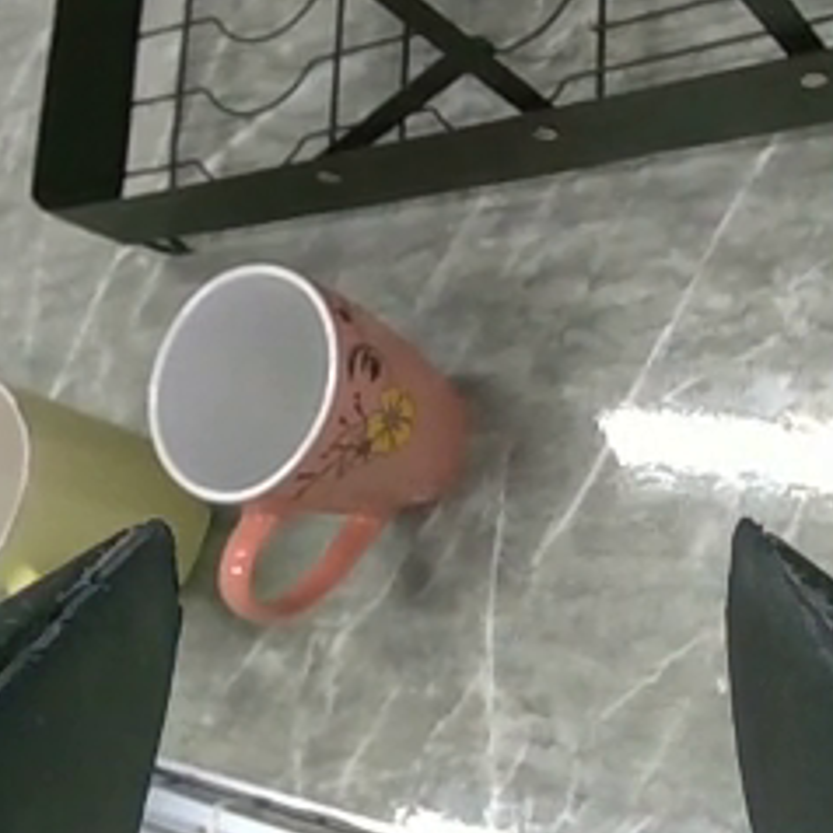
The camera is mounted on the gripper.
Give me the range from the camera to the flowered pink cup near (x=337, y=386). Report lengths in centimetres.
43.7 cm

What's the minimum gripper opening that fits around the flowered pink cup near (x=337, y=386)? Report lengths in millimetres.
108 mm

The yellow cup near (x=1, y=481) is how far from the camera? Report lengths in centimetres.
54.1 cm

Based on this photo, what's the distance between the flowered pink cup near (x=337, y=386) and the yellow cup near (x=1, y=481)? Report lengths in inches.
7.1 in

